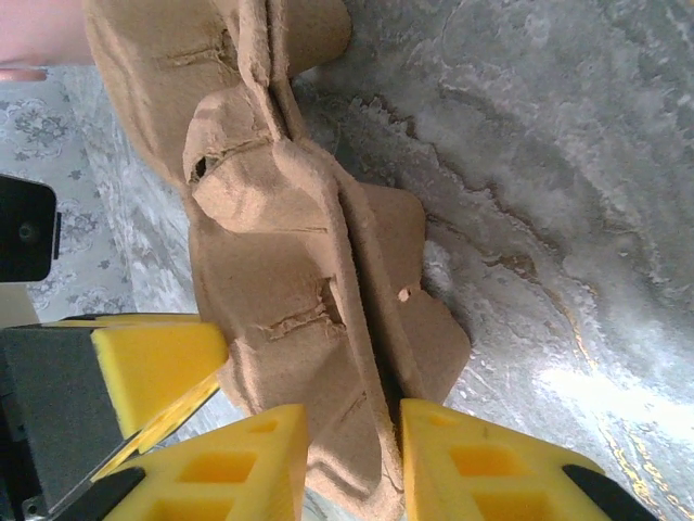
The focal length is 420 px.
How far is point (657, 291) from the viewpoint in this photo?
92 millimetres

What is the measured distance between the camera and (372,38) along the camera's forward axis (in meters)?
0.13

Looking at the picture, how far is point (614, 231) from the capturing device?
0.10 metres

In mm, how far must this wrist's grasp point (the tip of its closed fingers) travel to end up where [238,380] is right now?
61

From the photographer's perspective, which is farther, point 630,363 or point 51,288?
point 51,288

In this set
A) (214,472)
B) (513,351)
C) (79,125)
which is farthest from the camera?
(79,125)

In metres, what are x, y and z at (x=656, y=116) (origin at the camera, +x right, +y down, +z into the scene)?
(0.061, -0.028, 0.083)

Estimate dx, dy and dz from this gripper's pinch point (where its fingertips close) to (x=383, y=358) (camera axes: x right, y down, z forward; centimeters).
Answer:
(0.6, -1.4, -0.2)

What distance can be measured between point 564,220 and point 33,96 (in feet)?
1.93

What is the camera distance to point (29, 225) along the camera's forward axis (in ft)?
0.57

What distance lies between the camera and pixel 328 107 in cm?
15.3

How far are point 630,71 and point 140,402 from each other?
0.15 m

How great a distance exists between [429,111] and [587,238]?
55mm

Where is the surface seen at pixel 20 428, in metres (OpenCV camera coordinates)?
(-0.107, 0.055, 0.137)

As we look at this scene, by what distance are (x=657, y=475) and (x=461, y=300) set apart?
6.5 centimetres

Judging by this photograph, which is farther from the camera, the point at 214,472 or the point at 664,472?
the point at 664,472

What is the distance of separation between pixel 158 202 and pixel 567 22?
1.026ft

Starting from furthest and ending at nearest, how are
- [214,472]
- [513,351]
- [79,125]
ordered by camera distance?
[79,125] → [513,351] → [214,472]

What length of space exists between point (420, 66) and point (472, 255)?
0.06 m

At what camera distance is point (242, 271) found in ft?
0.43

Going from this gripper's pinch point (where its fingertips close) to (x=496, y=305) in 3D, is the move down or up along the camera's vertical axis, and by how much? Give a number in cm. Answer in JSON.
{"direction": "up", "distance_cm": 2.2}

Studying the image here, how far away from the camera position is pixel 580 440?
0.384 feet

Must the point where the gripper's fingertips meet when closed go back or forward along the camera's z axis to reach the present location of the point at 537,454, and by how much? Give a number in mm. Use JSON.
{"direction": "back", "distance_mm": 27}

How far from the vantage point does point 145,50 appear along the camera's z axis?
118 millimetres

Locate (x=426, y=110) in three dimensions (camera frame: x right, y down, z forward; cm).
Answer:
(2.3, -4.3, 12.2)

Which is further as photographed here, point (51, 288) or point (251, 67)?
point (51, 288)

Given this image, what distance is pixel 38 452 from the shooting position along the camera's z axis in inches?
5.15
